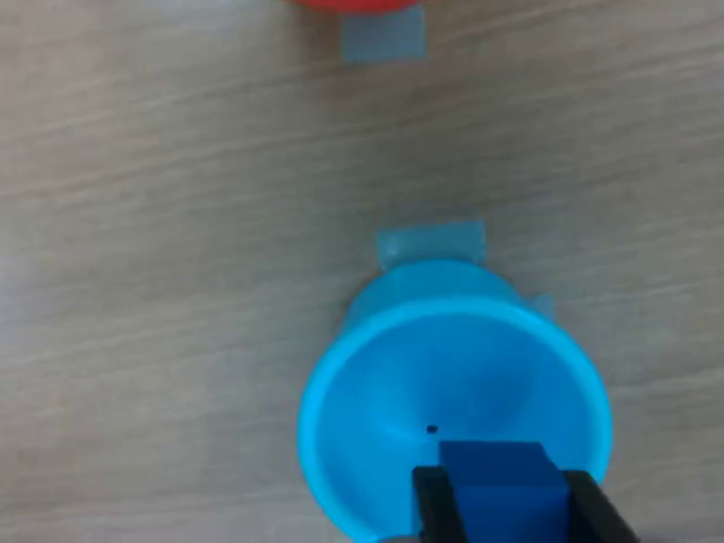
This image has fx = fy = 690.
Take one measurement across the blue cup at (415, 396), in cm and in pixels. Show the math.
Physical span ≈ 9.2 cm
Endpoints: (299, 430), (581, 349)
Span in the image = √((581 - 299)² + (430 - 349)²) = 293 px
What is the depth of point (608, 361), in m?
0.29
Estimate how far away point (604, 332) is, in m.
0.29
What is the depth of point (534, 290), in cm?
28.4
